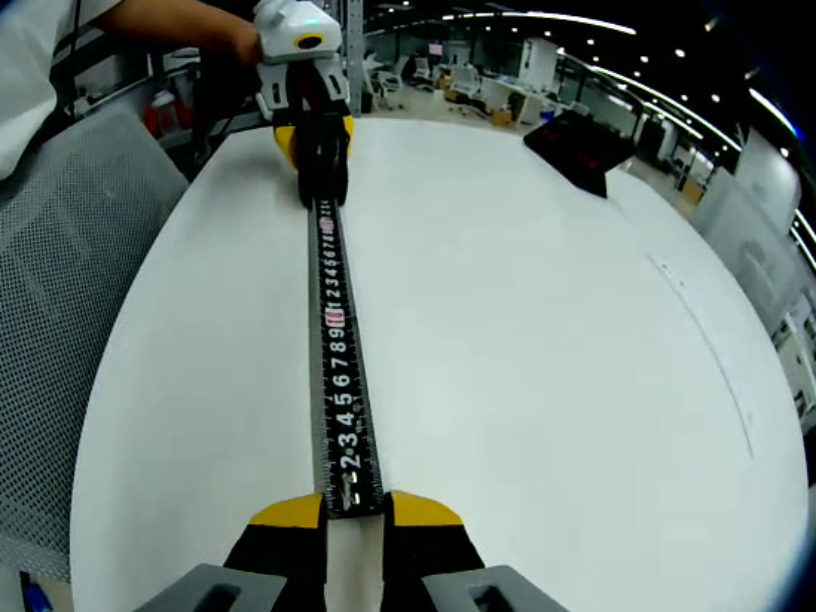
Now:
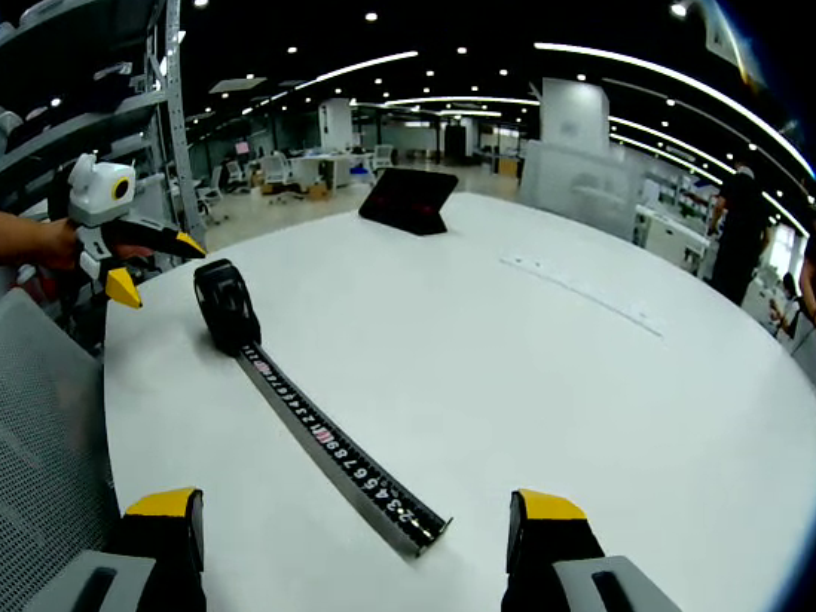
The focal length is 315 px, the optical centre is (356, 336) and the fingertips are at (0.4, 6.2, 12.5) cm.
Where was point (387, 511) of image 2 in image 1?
[333, 443]
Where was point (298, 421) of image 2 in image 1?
[319, 289]
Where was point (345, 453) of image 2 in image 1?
[342, 349]
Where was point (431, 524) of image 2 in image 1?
[369, 491]
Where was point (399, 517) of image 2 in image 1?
[341, 458]
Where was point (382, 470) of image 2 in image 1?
[366, 391]
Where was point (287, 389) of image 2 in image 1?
[335, 255]
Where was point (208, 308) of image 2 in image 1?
[302, 152]
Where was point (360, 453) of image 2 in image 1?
[357, 358]
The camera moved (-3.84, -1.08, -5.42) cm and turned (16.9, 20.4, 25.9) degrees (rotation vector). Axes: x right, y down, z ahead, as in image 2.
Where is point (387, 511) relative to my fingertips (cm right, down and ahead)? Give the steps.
In image 1: (333, 443)
Lens distortion: large, but it has little effect on this depth
With the camera's turn undone = (333, 443) rotated by (-16.9, -20.4, -25.9) degrees = (290, 600)
Disparity in x = 290 - 387 = -97 px
Pixels from centre = 290 - 356 = -66 px
Depth = (focal length · move right - pixels from centre · move ahead) / disparity = (315 · (-3.84) - (-66) · (-5.42)) / (-97) = (-1209.6 - 357.72) / (-97) = -1567.32 / (-97) = 16.2 cm
Right of the camera ≈ 1.8 cm
Down from the camera ≈ 10.1 cm
Offset = (right, down, depth) - fingertips = (1.8, 10.1, 16.2) - (0.4, 6.2, 12.5) = (1.4, 3.9, 3.7) cm
Would the fingertips close on that exact spot? no
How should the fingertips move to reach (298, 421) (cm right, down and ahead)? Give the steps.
In image 1: (319, 289)
Lens distortion: small
With the camera's turn undone = (319, 289) rotated by (-16.9, -20.4, -25.9) degrees = (200, 432)
Disparity in x = 200 - 298 = -98 px
Pixels from centre = 200 - 356 = -156 px
Depth = (focal length · move right - pixels from centre · move ahead) / disparity = (315 · (-3.84) - (-156) · (-5.42)) / (-98) = (-1209.6 - 845.52) / (-98) = -2055.12 / (-98) = 21.0 cm
Right of the camera ≈ -4.1 cm
Down from the camera ≈ 5.8 cm
Offset = (right, down, depth) - fingertips = (-4.1, 5.8, 21.0) - (0.4, 6.2, 12.5) = (-4.5, -0.4, 8.5) cm
Would the fingertips close on that exact spot? no
